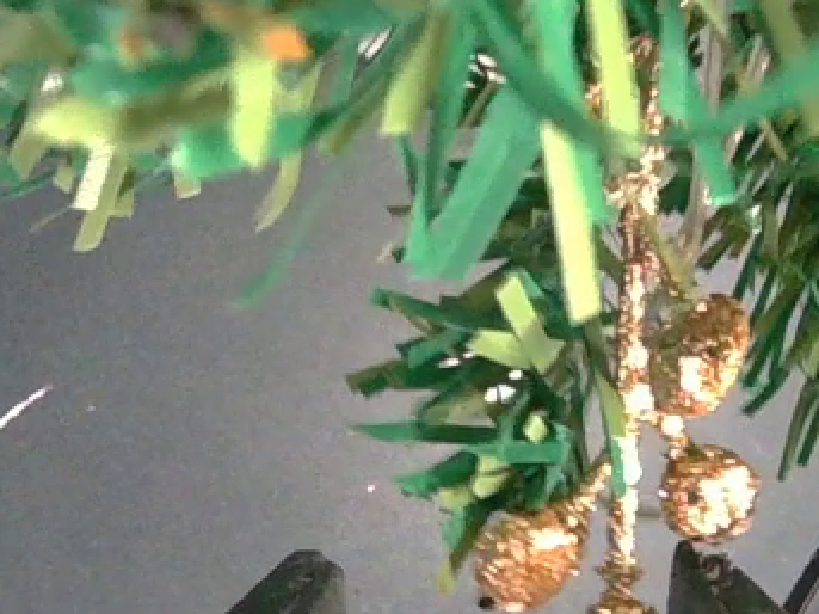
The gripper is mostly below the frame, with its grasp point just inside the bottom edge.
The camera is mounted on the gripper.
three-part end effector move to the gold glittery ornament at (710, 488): right: 0.017 metres / up: 0.019 metres / back: 0.006 metres
